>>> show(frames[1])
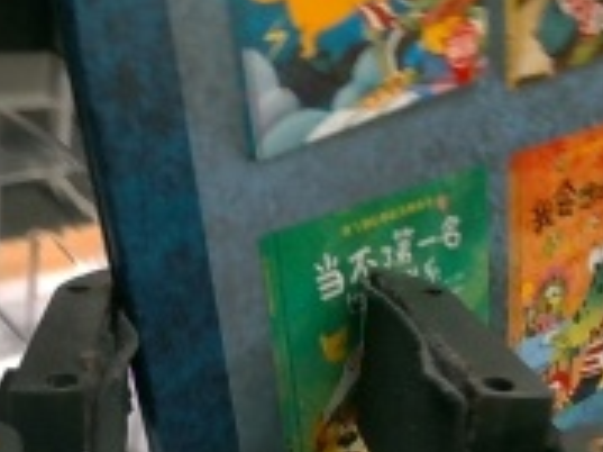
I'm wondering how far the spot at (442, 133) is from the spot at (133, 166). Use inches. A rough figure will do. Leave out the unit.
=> 2
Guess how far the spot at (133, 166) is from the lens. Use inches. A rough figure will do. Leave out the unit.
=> 3
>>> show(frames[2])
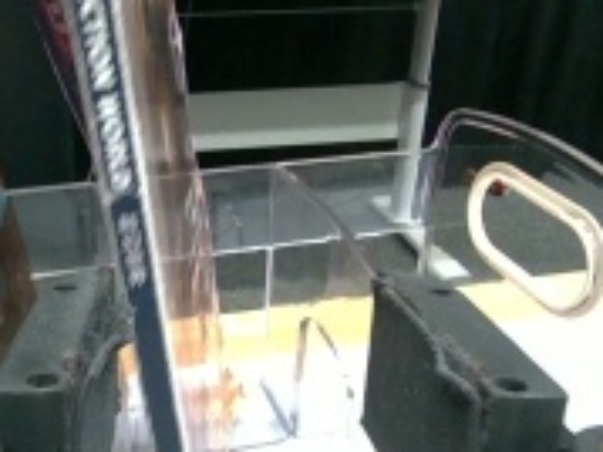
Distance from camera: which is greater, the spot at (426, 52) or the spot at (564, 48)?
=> spot at (564, 48)
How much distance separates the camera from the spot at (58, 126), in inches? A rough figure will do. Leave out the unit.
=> 60
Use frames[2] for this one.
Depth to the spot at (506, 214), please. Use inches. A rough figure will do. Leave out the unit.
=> 12
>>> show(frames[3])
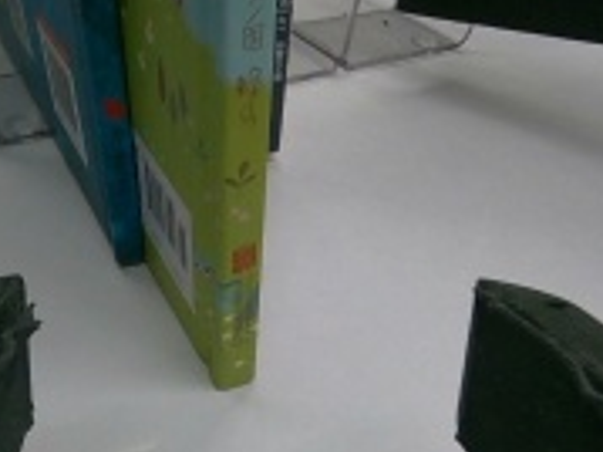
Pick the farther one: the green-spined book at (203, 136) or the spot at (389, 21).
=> spot at (389, 21)
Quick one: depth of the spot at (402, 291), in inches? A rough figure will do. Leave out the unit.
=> 9
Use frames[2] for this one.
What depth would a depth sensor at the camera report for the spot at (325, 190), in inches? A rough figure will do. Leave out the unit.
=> 13
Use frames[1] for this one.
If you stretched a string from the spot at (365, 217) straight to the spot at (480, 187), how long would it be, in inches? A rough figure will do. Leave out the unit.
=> 1
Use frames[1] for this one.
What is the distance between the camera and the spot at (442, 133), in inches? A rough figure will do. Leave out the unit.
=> 4
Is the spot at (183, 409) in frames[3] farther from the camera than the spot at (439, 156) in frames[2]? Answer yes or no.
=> no
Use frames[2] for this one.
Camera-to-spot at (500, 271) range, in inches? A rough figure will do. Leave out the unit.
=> 12
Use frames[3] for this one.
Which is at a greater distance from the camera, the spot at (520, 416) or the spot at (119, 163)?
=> spot at (119, 163)
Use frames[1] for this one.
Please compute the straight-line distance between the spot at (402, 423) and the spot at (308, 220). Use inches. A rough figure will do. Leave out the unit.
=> 1
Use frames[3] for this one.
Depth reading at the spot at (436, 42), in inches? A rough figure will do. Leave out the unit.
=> 15
